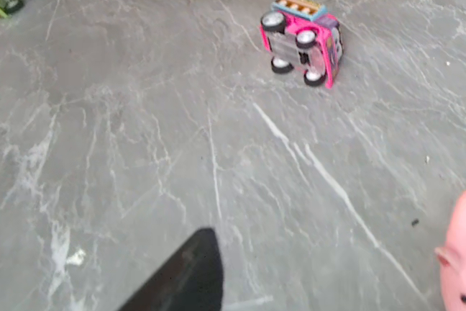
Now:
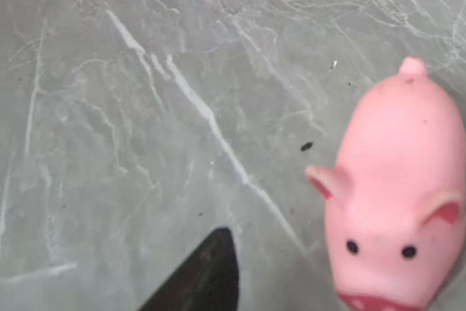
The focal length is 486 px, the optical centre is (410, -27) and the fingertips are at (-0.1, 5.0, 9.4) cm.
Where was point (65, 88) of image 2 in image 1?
[236, 166]
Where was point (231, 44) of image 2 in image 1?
[351, 139]
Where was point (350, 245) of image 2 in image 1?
[463, 298]
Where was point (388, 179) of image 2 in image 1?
out of view
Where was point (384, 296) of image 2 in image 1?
out of view
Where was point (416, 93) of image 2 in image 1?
out of view
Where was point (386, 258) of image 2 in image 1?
out of view
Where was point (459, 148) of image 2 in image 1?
out of view
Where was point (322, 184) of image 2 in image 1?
[445, 259]
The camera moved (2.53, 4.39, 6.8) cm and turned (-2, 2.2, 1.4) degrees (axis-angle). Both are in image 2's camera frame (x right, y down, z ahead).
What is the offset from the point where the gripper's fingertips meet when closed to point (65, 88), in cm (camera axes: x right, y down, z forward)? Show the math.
Match in image 1: (236, 166)
Lens distortion: small
Corrected for the turn = (236, 166) rotated by (2, -2.2, -1.4) degrees = (222, 154)
Parallax in x = 222 - 65 = 157 px
Pixels from centre = 222 - 410 = -188 px
Depth = (focal length × move right - pixels from centre × move ahead) / parallax = (486 × 2.53 - (-188) × 6.8) / 157 = (1229.58 - (-1278.4)) / 157 = 2507.98 / 157 = 16.0 cm
Right of the camera ≈ -11.4 cm
Down from the camera ≈ 3.6 cm
Offset = (right, down, depth) - fingertips = (-11.4, 3.6, 16.0) - (-0.1, 5.0, 9.4) = (-11.3, -1.4, 6.6) cm
Between the fingers? no
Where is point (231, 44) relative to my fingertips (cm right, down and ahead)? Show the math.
Match in image 1: (351, 139)
Lens distortion: small
Corrected for the turn = (351, 139) rotated by (2, -2.2, -1.4) degrees = (337, 123)
Parallax in x = 337 - 231 = 106 px
Pixels from centre = 337 - 410 = -73 px
Depth = (focal length × move right - pixels from centre × move ahead) / parallax = (486 × 2.53 - (-73) × 6.8) / 106 = (1229.58 - (-496.4)) / 106 = 1725.98 / 106 = 16.3 cm
Right of the camera = (x - centre x) × depth / focal length = (231 - 410) × 16.3 / 486 = -6.0 cm
Down from the camera = (y - centre y) × depth / focal length = (44 - (-27)) × 16.3 / 486 = 2.4 cm
Offset = (right, down, depth) - fingertips = (-6.0, 2.4, 16.3) - (-0.1, 5.0, 9.4) = (-5.9, -2.6, 6.9) cm
Between the fingers? no
